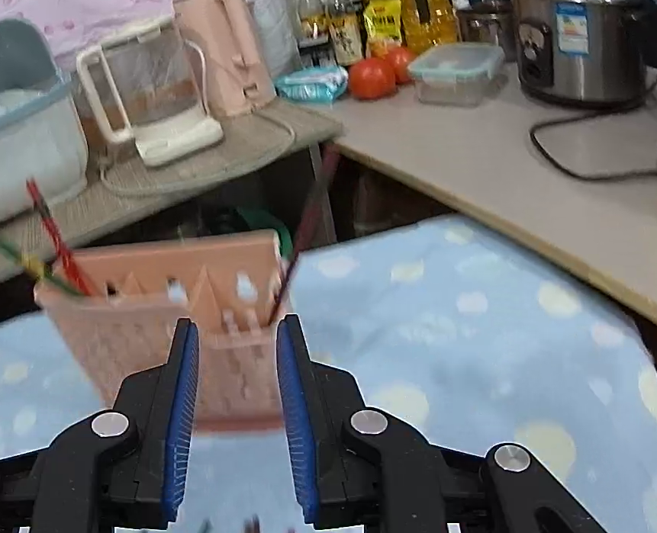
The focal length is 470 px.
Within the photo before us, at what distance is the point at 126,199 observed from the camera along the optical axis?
0.630 meters

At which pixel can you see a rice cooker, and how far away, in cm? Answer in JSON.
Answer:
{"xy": [576, 26], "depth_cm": 56.6}

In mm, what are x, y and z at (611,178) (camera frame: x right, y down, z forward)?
(352, -95, 498)

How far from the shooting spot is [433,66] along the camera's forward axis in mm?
741

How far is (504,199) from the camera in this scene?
516 millimetres

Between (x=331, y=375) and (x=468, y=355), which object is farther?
(x=468, y=355)

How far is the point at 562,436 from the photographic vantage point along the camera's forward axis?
309 mm

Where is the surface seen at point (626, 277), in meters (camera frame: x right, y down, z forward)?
(0.281, 0.018, 0.380)

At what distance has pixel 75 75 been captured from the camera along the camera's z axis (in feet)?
2.116

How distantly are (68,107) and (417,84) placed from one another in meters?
0.584

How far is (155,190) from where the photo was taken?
2.079ft

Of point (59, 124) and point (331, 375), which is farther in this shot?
point (59, 124)

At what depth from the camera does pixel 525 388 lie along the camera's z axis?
0.352m

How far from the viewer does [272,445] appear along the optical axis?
13.97 inches

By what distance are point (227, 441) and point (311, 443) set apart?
31.1 centimetres

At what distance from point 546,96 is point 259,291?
23.84 inches

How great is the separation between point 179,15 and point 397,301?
624 mm

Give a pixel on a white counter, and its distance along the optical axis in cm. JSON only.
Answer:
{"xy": [615, 224], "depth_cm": 43.8}

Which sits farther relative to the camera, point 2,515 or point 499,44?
point 499,44
